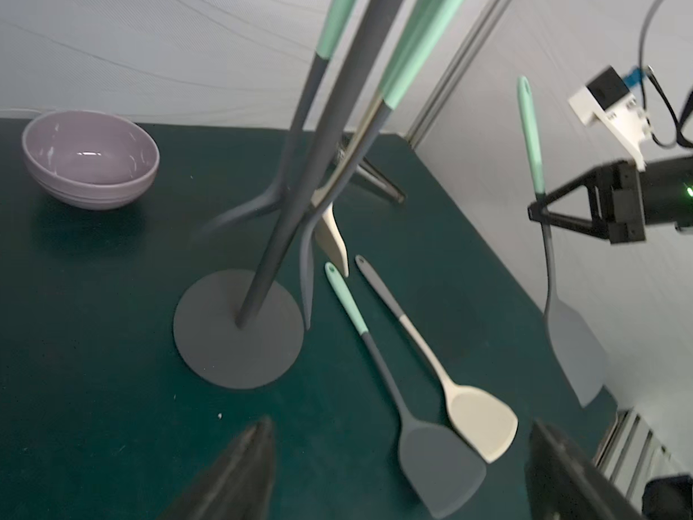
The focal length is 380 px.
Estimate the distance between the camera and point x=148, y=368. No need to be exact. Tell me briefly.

391 mm from the camera.

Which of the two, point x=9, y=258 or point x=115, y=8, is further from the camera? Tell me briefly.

Point x=115, y=8, I'd say.

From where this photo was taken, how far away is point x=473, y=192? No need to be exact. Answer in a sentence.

It's 847 mm away.

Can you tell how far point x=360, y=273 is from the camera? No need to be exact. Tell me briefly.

About 576 mm.

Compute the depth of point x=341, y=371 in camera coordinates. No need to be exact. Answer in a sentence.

It's about 469 mm away.

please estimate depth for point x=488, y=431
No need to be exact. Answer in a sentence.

The depth is 472 mm.

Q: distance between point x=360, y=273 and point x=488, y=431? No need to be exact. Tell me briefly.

264 mm or so.

